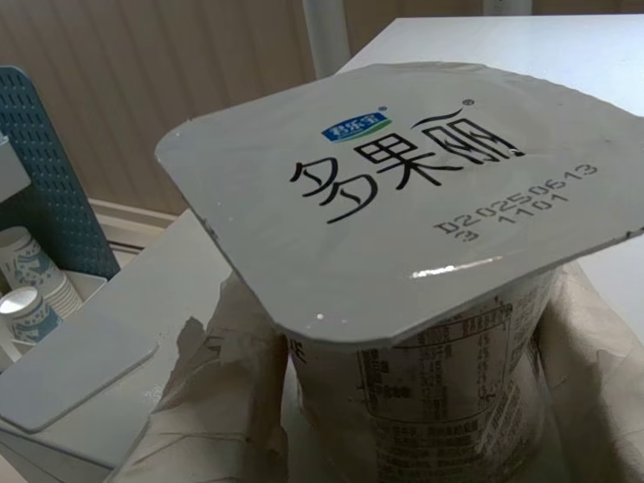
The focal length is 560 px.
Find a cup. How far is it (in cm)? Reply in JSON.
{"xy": [33, 318], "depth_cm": 74.7}
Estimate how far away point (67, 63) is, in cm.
95.2
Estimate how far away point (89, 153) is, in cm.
108.6
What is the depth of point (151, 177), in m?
1.047
